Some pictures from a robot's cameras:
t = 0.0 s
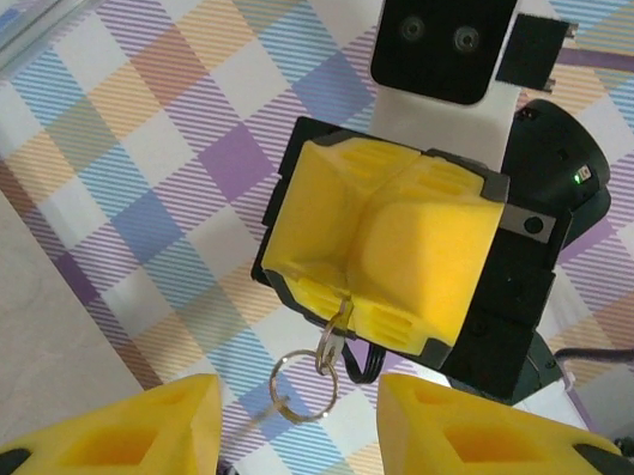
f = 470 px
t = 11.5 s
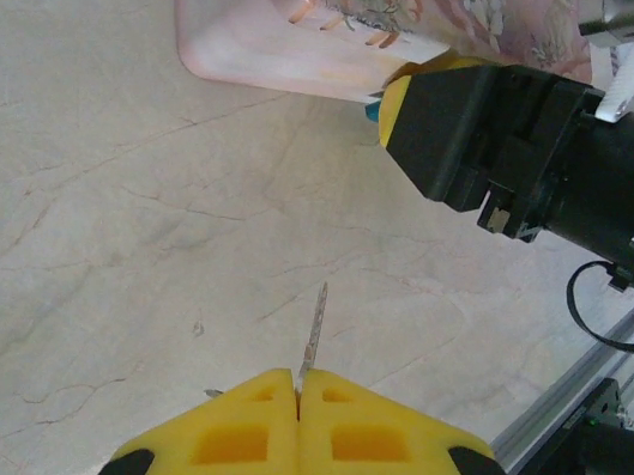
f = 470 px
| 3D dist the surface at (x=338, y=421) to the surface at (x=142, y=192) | 15.3 centimetres |
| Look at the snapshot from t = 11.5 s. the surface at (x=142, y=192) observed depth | 19.6 centimetres |
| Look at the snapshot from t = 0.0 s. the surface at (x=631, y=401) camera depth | 69.4 centimetres |
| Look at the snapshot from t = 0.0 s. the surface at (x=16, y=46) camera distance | 66.5 centimetres |
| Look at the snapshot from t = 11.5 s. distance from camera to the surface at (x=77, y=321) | 17.8 centimetres |
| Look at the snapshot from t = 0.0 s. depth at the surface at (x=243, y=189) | 71.4 centimetres |
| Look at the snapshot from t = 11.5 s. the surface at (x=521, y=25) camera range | 24.0 centimetres |
